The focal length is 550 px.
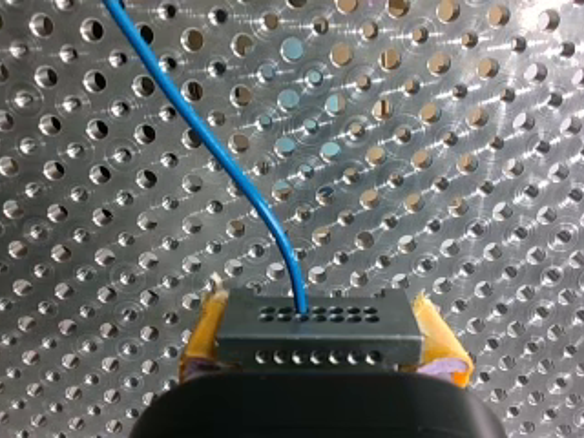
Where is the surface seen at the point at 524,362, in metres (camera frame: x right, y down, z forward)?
(0.118, 0.073, 0.274)

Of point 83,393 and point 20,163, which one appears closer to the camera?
point 20,163

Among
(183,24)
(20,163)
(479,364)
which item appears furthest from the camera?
(479,364)

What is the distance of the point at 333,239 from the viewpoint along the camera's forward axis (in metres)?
0.254

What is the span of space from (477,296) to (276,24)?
0.507 feet

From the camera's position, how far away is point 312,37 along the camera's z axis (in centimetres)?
22.3

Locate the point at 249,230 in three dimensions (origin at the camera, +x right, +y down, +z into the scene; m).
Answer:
(-0.020, 0.005, 0.253)

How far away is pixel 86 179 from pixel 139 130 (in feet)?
0.109

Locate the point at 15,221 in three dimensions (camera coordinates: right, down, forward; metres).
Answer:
(-0.126, 0.001, 0.256)

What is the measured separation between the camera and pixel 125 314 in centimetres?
27.2

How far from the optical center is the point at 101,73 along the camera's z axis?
23.2 centimetres

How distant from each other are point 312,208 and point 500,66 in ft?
0.323

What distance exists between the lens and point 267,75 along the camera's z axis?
0.754ft

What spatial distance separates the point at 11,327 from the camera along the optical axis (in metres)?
0.276

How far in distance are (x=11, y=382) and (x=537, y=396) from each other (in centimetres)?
27.4

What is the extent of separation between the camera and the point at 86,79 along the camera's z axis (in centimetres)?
23.3

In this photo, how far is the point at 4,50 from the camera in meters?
0.230

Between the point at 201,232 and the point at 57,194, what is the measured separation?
0.215 feet

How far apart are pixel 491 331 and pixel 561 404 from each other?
2.42 inches

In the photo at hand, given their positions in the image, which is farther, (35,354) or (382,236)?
(35,354)

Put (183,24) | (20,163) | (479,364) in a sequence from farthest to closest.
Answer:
(479,364), (20,163), (183,24)

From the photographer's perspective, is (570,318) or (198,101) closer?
(198,101)

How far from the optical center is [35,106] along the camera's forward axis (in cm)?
23.7
